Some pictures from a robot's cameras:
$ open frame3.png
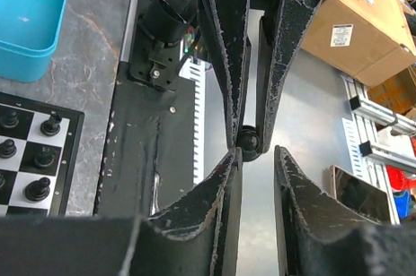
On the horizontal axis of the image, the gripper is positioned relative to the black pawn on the right.
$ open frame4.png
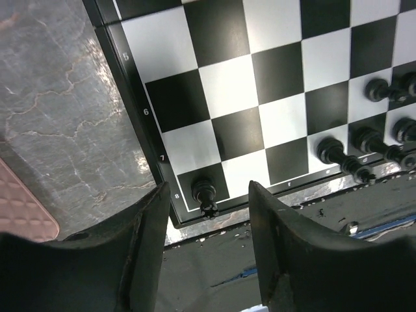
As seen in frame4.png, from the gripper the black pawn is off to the right.
